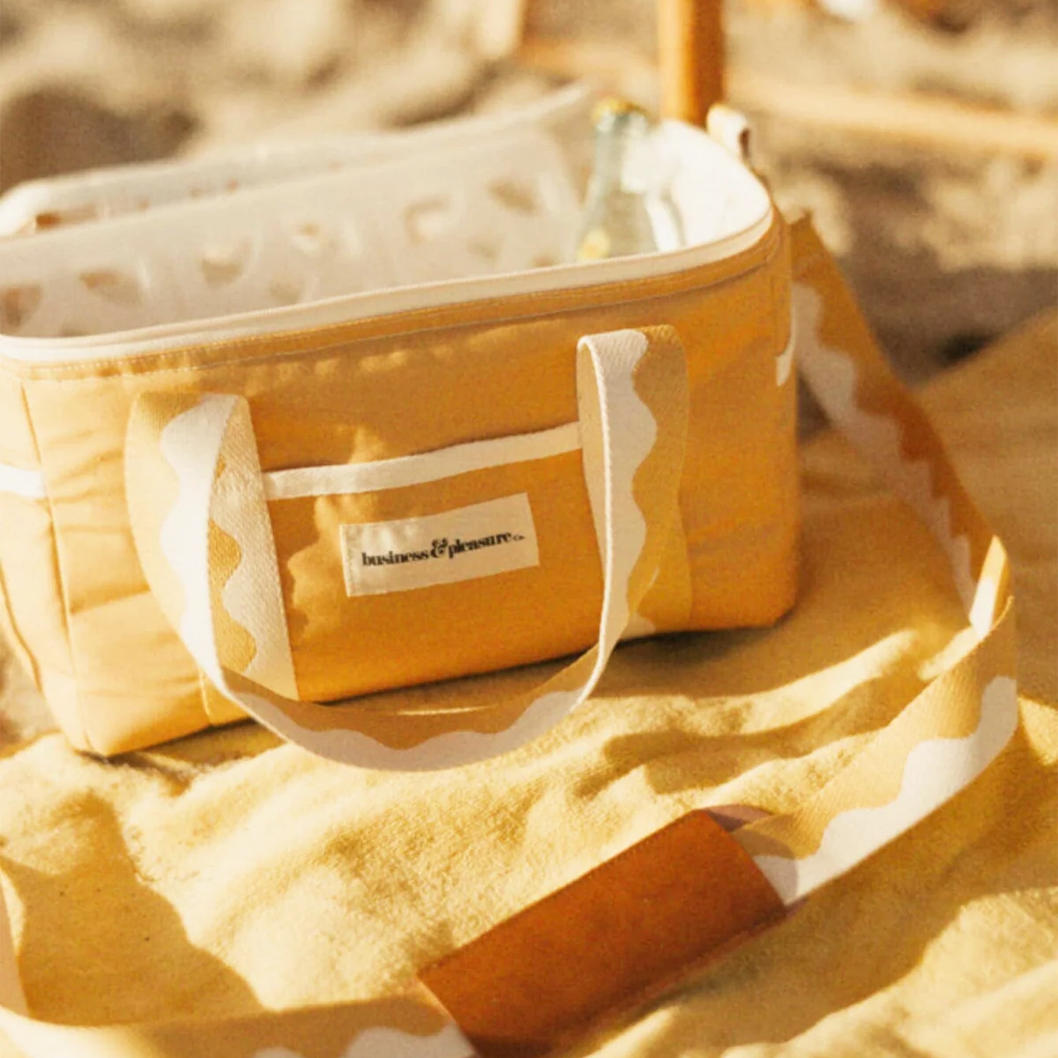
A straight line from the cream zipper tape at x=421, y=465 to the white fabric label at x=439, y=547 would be 3.7 cm long.
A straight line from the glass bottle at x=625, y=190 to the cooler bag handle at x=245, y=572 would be 30.8 cm long.
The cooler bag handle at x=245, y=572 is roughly 21.4 cm across.
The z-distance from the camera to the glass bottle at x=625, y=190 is 100.8 cm.
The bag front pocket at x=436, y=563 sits 85.0 cm from the camera.
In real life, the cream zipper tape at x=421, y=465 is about 13.4 cm long.
